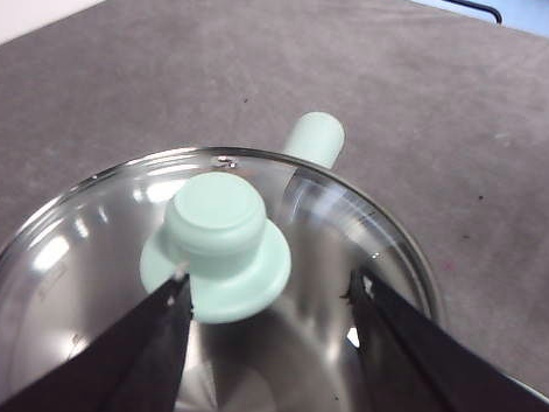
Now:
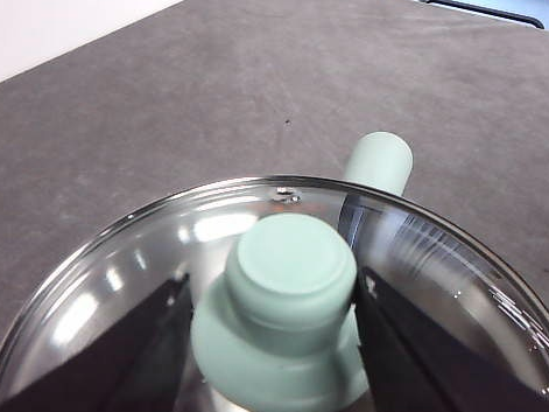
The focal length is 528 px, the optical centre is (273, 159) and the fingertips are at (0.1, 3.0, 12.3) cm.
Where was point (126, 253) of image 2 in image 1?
[91, 208]
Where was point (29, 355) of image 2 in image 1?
[9, 283]
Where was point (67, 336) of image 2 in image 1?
[44, 267]
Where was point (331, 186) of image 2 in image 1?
[263, 155]
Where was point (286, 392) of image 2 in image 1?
[214, 302]
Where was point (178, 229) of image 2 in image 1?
[134, 190]
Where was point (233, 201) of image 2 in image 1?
[181, 167]
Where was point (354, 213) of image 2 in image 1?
[283, 178]
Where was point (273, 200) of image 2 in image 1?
[214, 166]
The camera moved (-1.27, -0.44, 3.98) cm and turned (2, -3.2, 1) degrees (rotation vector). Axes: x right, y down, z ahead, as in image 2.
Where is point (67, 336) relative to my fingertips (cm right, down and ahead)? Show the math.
Match in image 1: (44, 267)
Lens distortion: small
Without the rotation = (44, 267) rotated by (-2, 3.2, -1) degrees = (79, 287)
Shift in y = 287 - 336 = -49 px
Pixels from centre = 287 - 159 = 128 px
Depth = (focal length * move down - pixels from centre * move ahead) / shift = (528 * (-0.44) - 128 * 3.98) / (-49) = (-232.32 - 509.44) / (-49) = -741.76 / (-49) = 15.1 cm
Right of the camera = (x - centre x) * depth / focal length = (67 - 273) * 15.1 / 528 = -5.9 cm
Down from the camera = (y - centre y) * depth / focal length = (336 - 159) * 15.1 / 528 = 5.1 cm
Offset = (right, down, depth) - fingertips = (-5.9, 5.1, 15.1) - (0.1, 3.0, 12.3) = (-6.0, 2.1, 2.8) cm
Between the fingers? no
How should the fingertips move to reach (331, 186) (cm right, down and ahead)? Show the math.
Match in image 1: (263, 155)
Lens distortion: small
Without the rotation = (263, 155) rotated by (-2, 3.2, -1) degrees = (293, 173)
Shift in x = 293 - 331 = -38 px
Pixels from centre = 293 - 273 = 20 px
Depth = (focal length * move right - pixels from centre * move ahead) / shift = (528 * (-1.27) - 20 * 3.98) / (-38) = (-670.56 - 79.6) / (-38) = -750.16 / (-38) = 19.7 cm
Right of the camera = (x - centre x) * depth / focal length = (331 - 273) * 19.7 / 528 = 2.2 cm
Down from the camera = (y - centre y) * depth / focal length = (186 - 159) * 19.7 / 528 = 1.0 cm
Offset = (right, down, depth) - fingertips = (2.2, 1.0, 19.7) - (0.1, 3.0, 12.3) = (2.1, -2.0, 7.4) cm
Between the fingers? no
